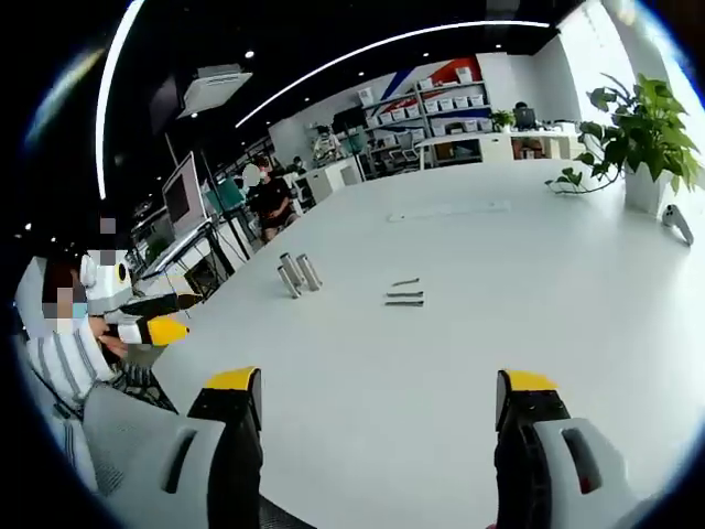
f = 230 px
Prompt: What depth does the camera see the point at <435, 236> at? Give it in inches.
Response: 16.5

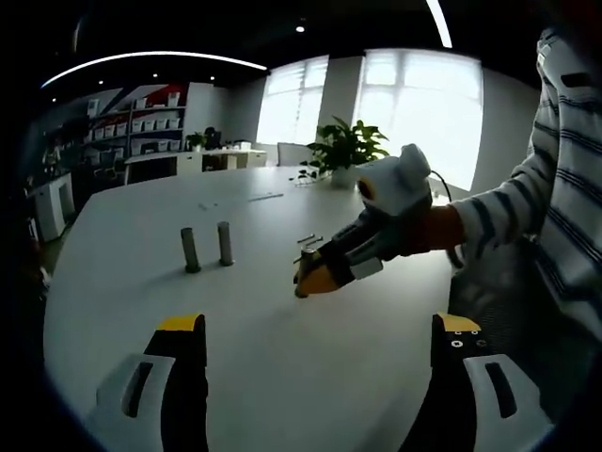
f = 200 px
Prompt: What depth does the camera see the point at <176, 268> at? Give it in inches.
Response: 9.7

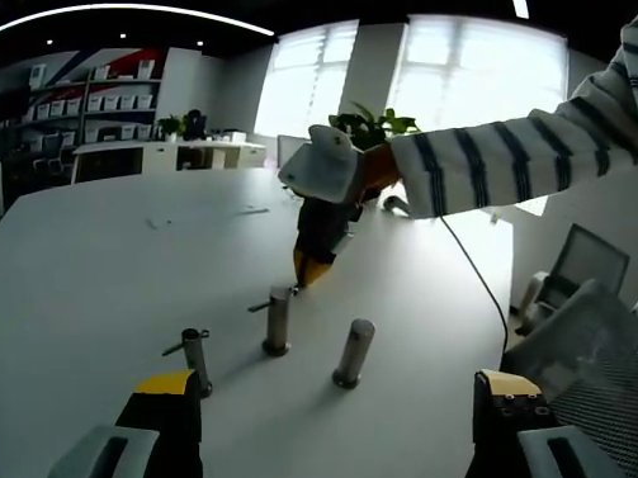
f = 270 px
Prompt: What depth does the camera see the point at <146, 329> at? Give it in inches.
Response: 8.7

